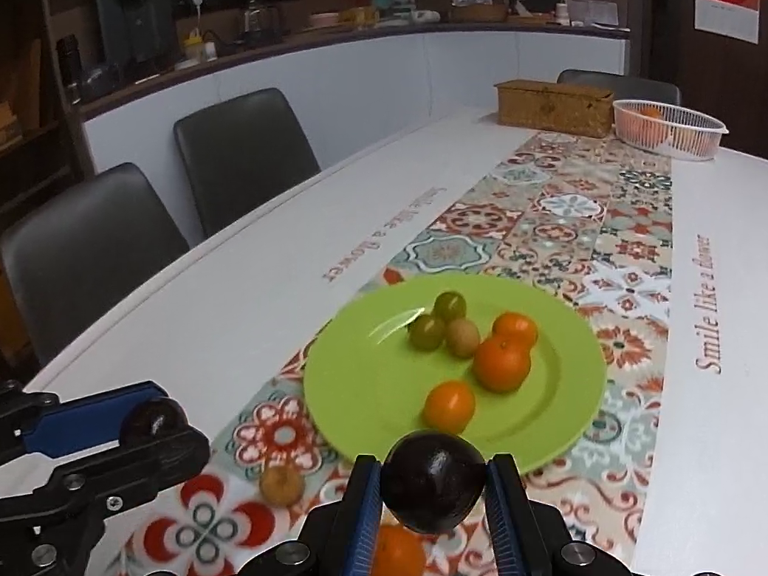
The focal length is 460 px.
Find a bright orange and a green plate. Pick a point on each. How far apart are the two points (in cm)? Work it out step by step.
Bright orange: at (502, 360), depth ≈ 30.5 cm
Green plate: at (367, 384), depth ≈ 33.3 cm
Offset across the image ≈ 9.7 cm
Depth offset = 33.3 - 30.5 = 2.8 cm
Distance = √(offset across the image² + depth offset²) = √(9.7² + 2.8²) = 10.1 cm
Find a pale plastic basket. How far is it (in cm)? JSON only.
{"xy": [683, 134], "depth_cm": 75.3}
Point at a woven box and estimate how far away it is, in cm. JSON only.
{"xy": [560, 107], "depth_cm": 86.4}
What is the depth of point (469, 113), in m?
1.080
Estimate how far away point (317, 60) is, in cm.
123.2
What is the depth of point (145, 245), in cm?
77.1
